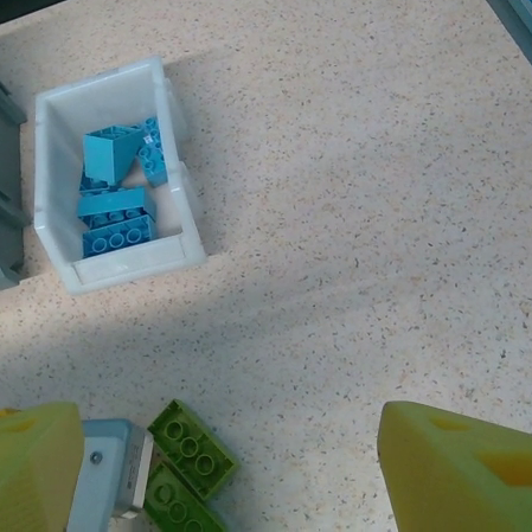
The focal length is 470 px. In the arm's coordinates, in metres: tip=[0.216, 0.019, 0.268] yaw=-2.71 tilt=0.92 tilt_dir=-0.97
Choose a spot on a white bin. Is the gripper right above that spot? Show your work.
White bin: at (129, 94)
Where the gripper would land: (307, 456)
Error right in the picture ≈ -0.133 m
Error up in the picture ≈ 0.302 m
Picture right, in the arm's axes = (cos(yaw), sin(yaw)) = (cos(-2.71), sin(-2.71)) = (-0.908, -0.418)
Picture up, in the arm's axes = (-sin(yaw), cos(yaw)) = (0.418, -0.908)
Move = error right × picture right + error up × picture up = -0.133 × (-0.908, -0.418) + 0.302 × (0.418, -0.908) = (0.247, -0.219) m
New position = tip + move = (0.216, 0.019) + (0.247, -0.219) = (0.463, -0.200) m
Distance to move = √(0.247² + (-0.219)²) = 0.330 m
Lined up (within 0.02 m)? 0.330 ≥ 0.02, so no
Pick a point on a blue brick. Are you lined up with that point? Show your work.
Blue brick: at (132, 232)
Where the gripper would land: (307, 456)
Error right in the picture ≈ -0.134 m
Error up in the picture ≈ 0.177 m
Picture right, in the arm's axes = (cos(yaw), sin(yaw)) = (cos(-2.71), sin(-2.71)) = (-0.908, -0.418)
Picture up, in the arm's axes = (-sin(yaw), cos(yaw)) = (0.418, -0.908)
Move = error right × picture right + error up × picture up = -0.134 × (-0.908, -0.418) + 0.177 × (0.418, -0.908) = (0.196, -0.105) m
New position = tip + move = (0.216, 0.019) + (0.196, -0.105) = (0.412, -0.086) m
Distance to move = √(0.196² + (-0.105)²) = 0.222 m
Lined up (within 0.02 m)? 0.222 ≥ 0.02, so no
